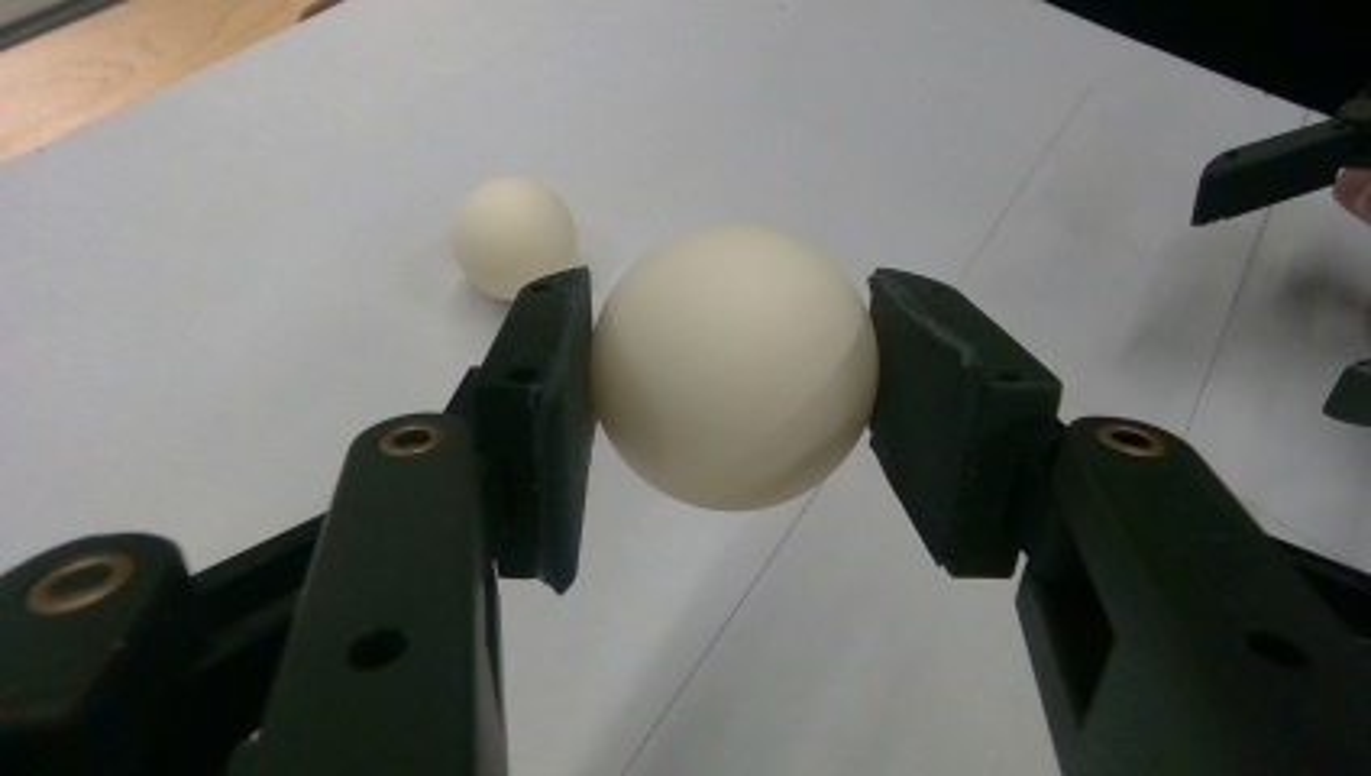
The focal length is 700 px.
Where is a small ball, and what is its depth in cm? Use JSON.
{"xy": [515, 237], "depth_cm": 21.4}
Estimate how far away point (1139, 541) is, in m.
0.062
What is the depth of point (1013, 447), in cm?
8.3
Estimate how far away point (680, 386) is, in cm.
9.9
